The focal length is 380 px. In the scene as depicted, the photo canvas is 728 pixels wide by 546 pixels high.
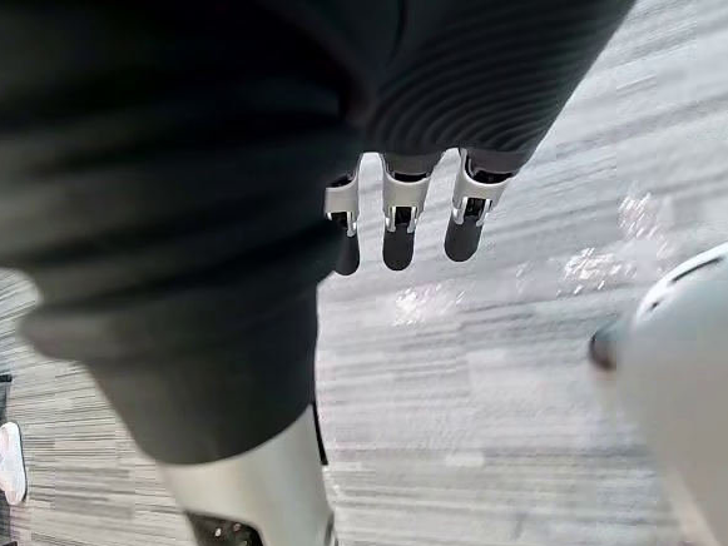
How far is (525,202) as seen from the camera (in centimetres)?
54.7

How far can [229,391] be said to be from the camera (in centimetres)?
6.2

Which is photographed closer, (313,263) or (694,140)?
(313,263)

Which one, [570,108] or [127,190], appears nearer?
[127,190]

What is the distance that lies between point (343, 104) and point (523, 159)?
75 mm

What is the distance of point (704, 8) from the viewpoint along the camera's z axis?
474mm

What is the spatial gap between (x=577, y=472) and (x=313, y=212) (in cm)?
57.5

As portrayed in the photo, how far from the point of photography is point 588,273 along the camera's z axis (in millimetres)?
502

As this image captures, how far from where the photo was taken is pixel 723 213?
44.4 cm

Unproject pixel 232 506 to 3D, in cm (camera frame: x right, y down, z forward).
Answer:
(-2.4, 4.3, 6.7)

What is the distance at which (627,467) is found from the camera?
0.46m

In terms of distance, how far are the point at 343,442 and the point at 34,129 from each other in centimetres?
68.5

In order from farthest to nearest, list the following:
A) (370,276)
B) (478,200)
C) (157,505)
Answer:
(157,505)
(370,276)
(478,200)

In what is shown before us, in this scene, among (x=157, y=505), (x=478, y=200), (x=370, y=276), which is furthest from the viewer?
(x=157, y=505)

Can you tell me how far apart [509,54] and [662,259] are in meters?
0.52

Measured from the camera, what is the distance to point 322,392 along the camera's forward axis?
683mm

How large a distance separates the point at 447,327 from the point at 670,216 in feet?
1.03

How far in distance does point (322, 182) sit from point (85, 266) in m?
0.04

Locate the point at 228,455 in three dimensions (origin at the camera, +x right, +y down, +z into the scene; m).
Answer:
(-0.024, 0.032, 0.065)

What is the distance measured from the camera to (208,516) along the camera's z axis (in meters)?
0.07

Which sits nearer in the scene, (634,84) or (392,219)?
(392,219)

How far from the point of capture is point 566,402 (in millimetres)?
496

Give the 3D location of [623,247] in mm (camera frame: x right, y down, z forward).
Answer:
(332, -32, 486)
